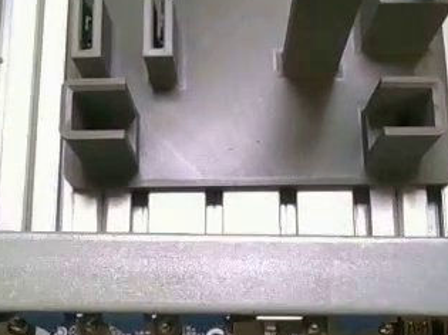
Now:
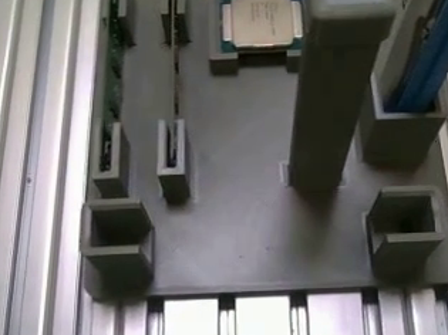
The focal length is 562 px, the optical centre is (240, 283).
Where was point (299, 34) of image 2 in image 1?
out of view
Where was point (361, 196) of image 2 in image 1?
[358, 89]
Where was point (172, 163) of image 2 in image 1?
[159, 44]
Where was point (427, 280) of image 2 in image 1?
[421, 180]
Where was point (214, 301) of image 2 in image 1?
[200, 195]
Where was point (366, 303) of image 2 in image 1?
[357, 202]
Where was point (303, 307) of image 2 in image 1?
[292, 204]
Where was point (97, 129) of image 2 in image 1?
[76, 2]
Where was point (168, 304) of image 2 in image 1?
[153, 197]
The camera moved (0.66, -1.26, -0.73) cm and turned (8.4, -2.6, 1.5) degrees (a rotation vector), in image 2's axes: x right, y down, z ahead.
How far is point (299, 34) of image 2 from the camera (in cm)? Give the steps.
Same point in image 1: out of view, so can't triangulate
Depth: about 34.7 cm
